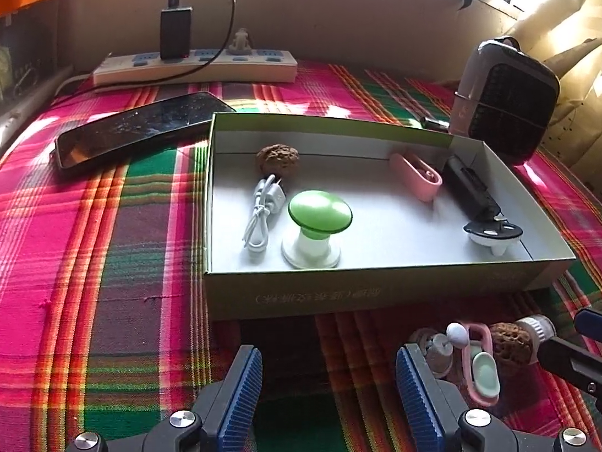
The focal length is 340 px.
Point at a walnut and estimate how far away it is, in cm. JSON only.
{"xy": [277, 159], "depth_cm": 21.0}
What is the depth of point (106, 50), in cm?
38.0
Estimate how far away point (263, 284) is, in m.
0.138
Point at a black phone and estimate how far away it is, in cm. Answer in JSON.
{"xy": [146, 129], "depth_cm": 23.1}
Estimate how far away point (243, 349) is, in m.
0.113
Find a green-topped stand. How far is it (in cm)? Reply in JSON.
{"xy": [320, 213], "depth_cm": 16.8}
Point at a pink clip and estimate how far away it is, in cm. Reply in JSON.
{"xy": [421, 179], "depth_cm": 24.1}
